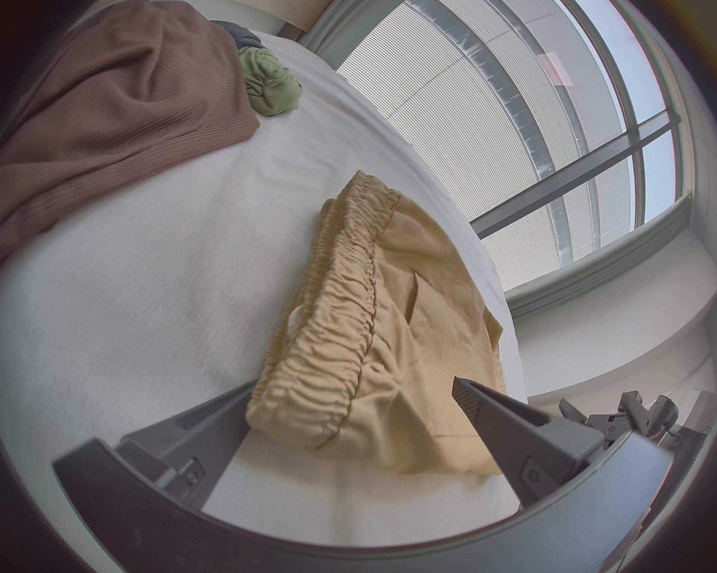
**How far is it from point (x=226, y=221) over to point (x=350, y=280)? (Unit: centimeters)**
8.5

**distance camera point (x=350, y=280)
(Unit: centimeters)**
8.6

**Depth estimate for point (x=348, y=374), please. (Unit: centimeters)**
6.9

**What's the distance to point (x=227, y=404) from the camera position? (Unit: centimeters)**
5.7

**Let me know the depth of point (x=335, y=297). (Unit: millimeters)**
79

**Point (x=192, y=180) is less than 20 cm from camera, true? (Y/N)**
Y

